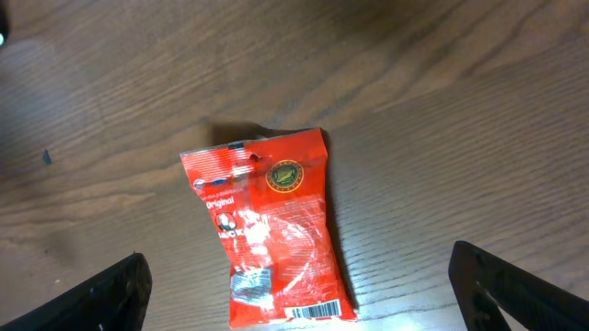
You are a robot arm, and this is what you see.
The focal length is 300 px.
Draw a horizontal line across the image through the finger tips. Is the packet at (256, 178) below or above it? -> above
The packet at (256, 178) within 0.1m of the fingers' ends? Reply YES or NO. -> NO
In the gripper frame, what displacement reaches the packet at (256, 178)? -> left by 0.028m, down by 0.035m and forward by 0.134m
